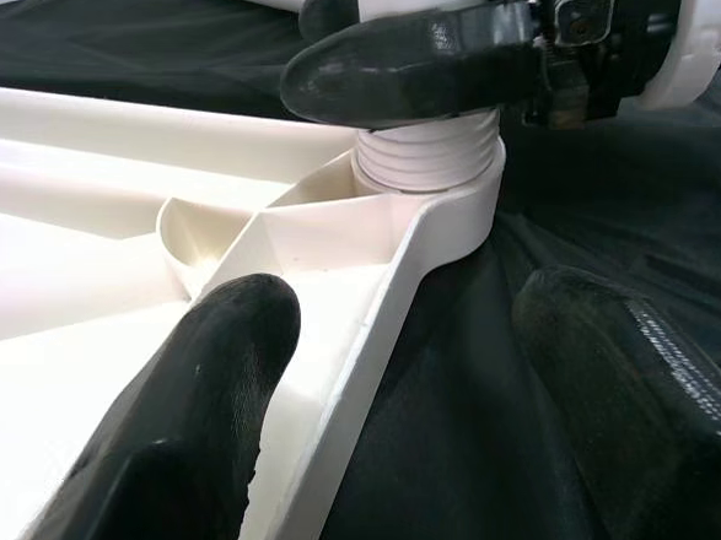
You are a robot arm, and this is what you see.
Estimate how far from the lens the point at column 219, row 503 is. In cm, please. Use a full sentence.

In this image, the depth of the point at column 219, row 503 is roughly 6.3 cm.

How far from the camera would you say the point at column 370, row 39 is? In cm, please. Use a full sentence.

The scene depth at the point at column 370, row 39 is 11.4 cm.

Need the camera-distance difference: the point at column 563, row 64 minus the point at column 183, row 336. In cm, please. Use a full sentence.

The camera's distance to the point at column 563, row 64 is greater than its distance to the point at column 183, row 336 by 4.5 cm.

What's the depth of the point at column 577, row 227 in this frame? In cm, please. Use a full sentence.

The z-distance from the camera to the point at column 577, row 227 is 17.8 cm.

